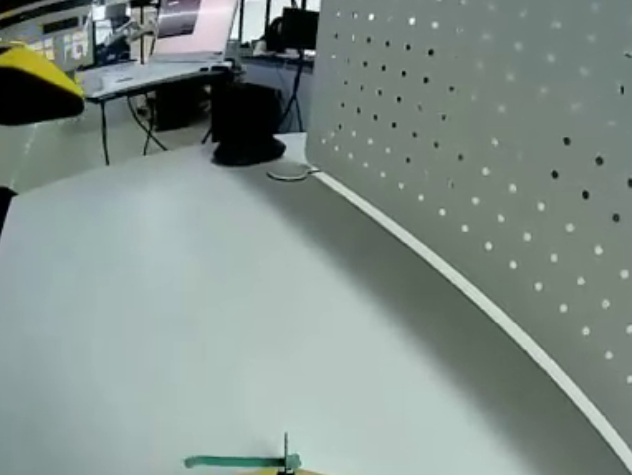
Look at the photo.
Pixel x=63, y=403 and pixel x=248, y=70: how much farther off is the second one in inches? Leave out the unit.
97.8

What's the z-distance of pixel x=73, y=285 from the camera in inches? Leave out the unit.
9.0

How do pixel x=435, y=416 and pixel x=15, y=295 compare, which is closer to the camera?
pixel x=435, y=416

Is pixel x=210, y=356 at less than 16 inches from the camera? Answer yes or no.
yes

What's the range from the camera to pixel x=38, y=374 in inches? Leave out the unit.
6.1

